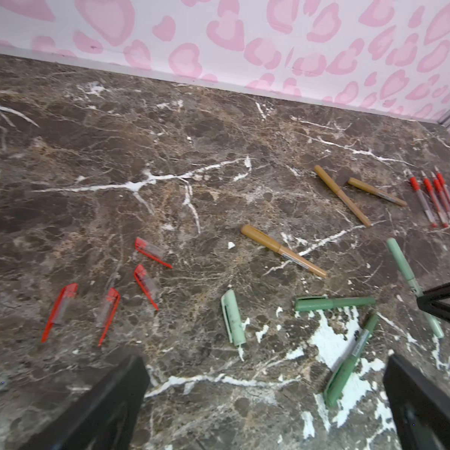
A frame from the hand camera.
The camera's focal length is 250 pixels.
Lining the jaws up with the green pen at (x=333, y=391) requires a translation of 8.6 centimetres to the right and 20.9 centimetres down.
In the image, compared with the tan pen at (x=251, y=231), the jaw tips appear lower.
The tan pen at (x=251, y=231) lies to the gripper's left.
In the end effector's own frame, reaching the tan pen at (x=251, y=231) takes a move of 1.2 centimetres to the left, 7.6 centimetres down and 24.5 centimetres forward.
